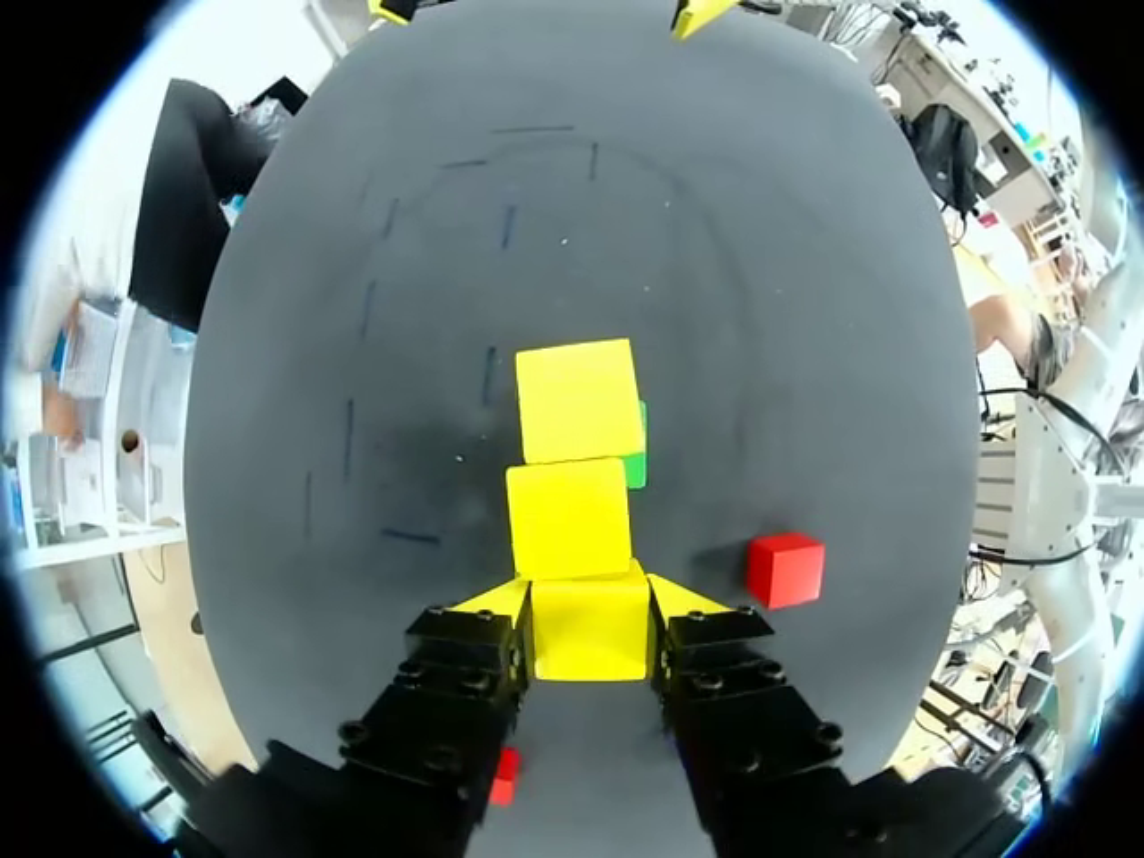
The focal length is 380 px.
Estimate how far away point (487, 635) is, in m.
0.07
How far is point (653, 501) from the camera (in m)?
0.18
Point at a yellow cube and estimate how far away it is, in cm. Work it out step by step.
Location: (578, 394)
Edges: (520, 409), (637, 396)
Size in the image = sqrt((637 - 520)^2 + (409 - 396)^2) = 118 px
Real size ≈ 3.1 cm
Distance = focal length * real size / size in the image = 380 * 3.1 / 118 = 10.0 cm
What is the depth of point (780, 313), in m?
0.19
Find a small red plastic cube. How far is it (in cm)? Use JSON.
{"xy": [783, 563], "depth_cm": 15.3}
